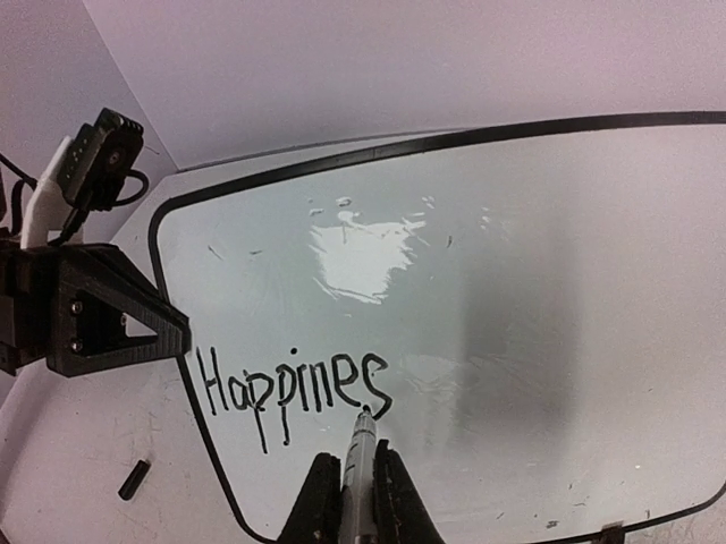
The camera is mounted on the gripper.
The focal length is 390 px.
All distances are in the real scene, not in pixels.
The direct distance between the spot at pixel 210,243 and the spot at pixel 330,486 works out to 5 inches.
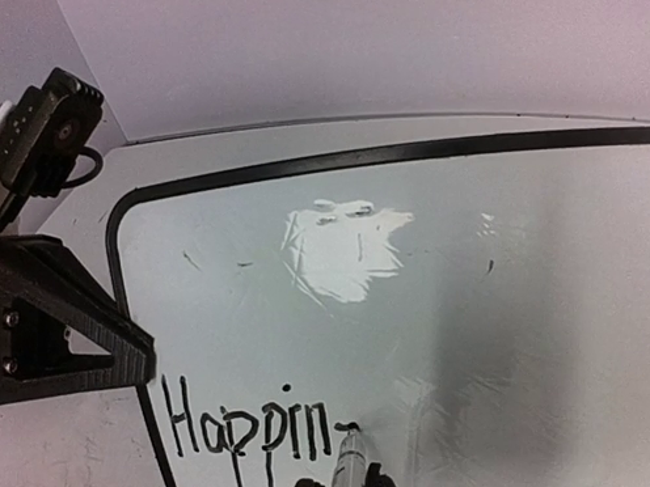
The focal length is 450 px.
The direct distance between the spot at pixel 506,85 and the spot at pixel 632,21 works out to 7 inches.
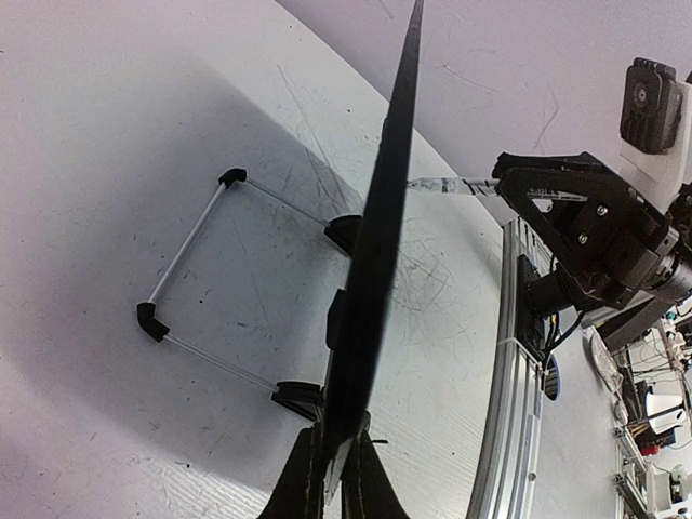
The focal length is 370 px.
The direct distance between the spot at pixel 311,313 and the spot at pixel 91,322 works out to 6 inches.
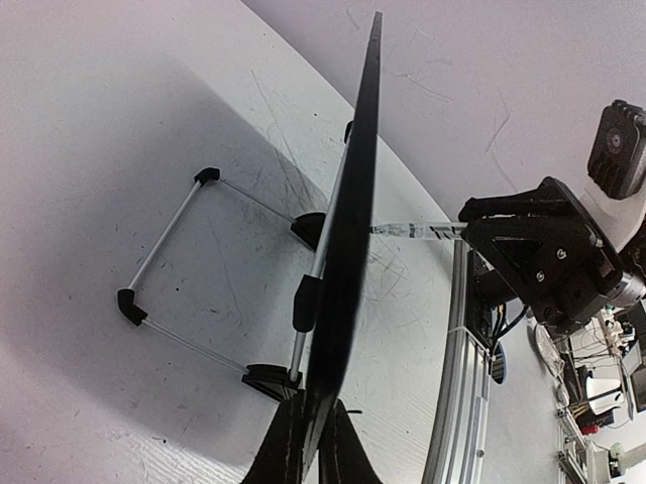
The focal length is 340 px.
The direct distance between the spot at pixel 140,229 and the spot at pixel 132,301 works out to 2 inches.
